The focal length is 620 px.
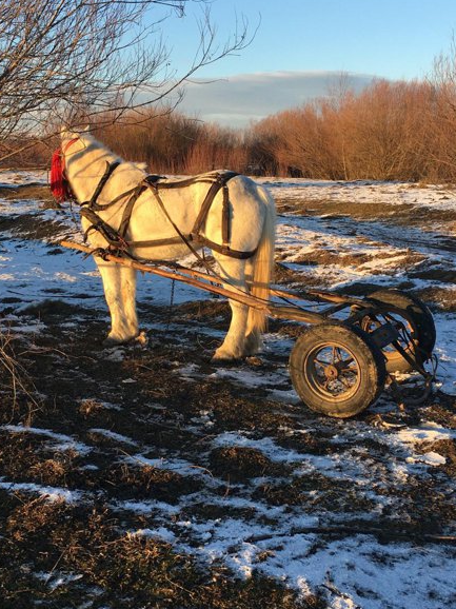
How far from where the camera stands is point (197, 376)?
5.11 meters

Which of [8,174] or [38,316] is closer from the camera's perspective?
[38,316]

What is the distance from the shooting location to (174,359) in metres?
5.55

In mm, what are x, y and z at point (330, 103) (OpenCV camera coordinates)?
(5095, -10071, 31710)

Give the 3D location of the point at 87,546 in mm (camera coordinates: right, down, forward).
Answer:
(-616, 1064, 2669)

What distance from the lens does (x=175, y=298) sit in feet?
27.3

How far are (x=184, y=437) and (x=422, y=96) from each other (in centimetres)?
2846

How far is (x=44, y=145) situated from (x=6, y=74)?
1.01 m

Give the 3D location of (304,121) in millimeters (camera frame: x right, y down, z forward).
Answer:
(3841, -9205, 31718)

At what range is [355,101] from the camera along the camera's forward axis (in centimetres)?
3042

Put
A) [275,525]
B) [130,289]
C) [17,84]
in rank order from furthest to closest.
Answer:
1. [130,289]
2. [17,84]
3. [275,525]

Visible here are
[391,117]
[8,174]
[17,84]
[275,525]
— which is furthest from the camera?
[391,117]

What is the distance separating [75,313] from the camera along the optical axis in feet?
23.3

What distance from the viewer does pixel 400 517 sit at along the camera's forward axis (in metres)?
3.11

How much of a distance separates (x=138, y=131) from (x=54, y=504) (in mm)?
20005

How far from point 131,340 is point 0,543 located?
3.39 metres

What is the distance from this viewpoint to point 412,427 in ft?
13.8

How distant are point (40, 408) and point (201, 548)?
182 cm

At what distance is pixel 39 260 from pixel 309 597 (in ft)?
30.8

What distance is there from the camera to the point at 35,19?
4868mm

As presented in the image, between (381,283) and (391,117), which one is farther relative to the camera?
(391,117)

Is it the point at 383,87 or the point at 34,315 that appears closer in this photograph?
the point at 34,315

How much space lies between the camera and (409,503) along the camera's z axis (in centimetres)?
326
